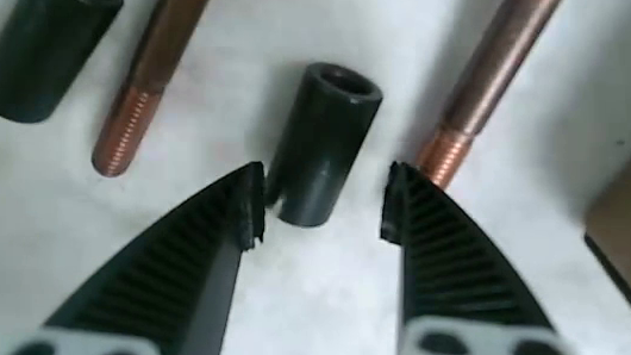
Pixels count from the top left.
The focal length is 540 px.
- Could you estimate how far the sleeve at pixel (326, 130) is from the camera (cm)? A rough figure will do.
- 12 centimeters.
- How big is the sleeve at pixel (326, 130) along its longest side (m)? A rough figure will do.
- 0.04 meters.
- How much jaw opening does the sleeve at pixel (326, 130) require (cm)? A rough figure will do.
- 2 centimeters.
